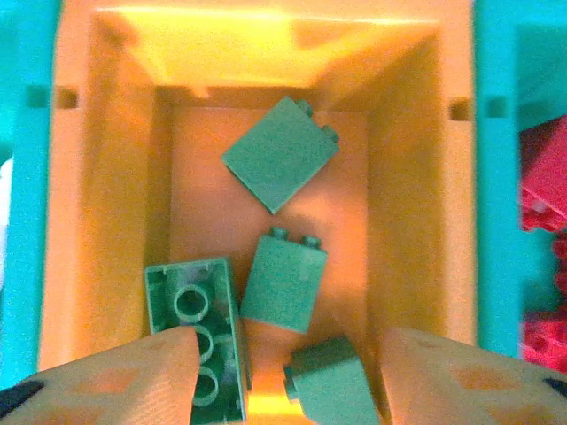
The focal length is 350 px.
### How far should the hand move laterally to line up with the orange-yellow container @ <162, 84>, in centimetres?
5.5 centimetres to the left

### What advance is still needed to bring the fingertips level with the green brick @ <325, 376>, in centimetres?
Around 2.8 centimetres

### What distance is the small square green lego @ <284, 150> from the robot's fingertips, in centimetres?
Around 8.2 centimetres

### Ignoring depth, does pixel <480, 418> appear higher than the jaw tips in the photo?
No

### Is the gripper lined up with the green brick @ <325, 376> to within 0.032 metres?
No

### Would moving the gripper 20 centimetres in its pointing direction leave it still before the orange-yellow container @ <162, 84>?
No

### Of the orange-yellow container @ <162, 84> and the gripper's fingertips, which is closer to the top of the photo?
The orange-yellow container @ <162, 84>

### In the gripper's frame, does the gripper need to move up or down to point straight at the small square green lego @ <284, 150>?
Up

